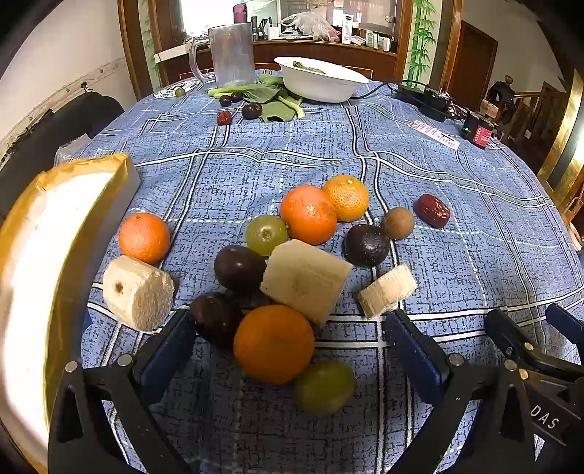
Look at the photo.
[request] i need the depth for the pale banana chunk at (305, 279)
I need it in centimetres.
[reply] 9.4 cm.
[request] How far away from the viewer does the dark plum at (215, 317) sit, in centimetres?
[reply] 9.2 cm.
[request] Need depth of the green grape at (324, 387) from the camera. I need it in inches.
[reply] 3.0 in.
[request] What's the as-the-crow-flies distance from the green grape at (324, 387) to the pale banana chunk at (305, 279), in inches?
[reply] 1.8 in.
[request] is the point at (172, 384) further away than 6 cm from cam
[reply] Yes.
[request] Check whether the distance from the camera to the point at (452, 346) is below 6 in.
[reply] Yes.
